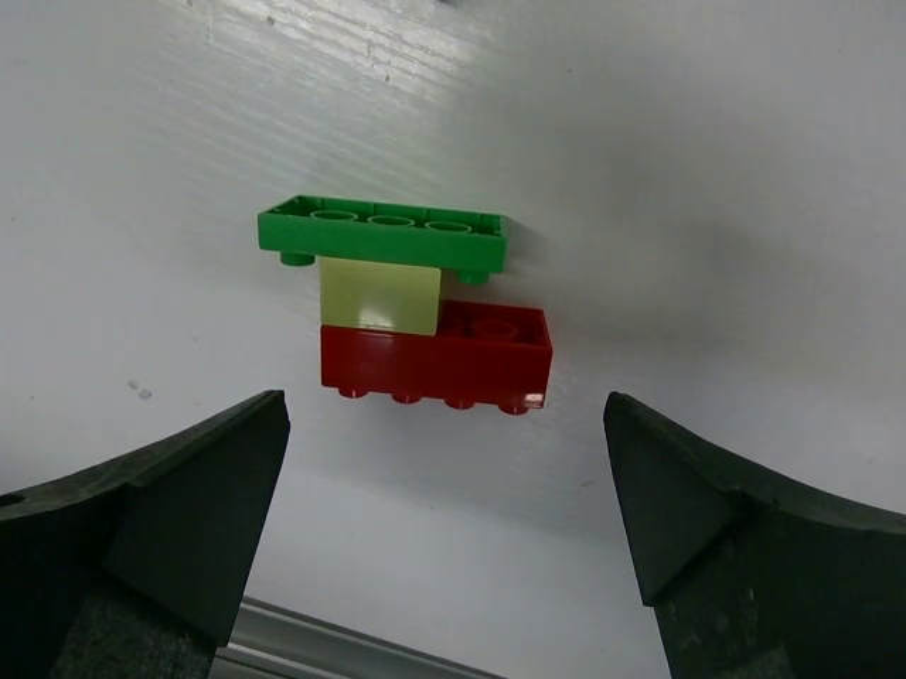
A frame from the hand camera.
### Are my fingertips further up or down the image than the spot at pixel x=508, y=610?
Up.

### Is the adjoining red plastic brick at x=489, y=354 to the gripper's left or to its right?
Right.

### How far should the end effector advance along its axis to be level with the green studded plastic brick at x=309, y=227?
2.9 cm.

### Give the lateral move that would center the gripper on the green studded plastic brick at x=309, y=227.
Left by 3.4 cm.

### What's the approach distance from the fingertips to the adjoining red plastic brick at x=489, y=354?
1.3 cm.

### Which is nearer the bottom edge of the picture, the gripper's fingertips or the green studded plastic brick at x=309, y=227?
The gripper's fingertips.

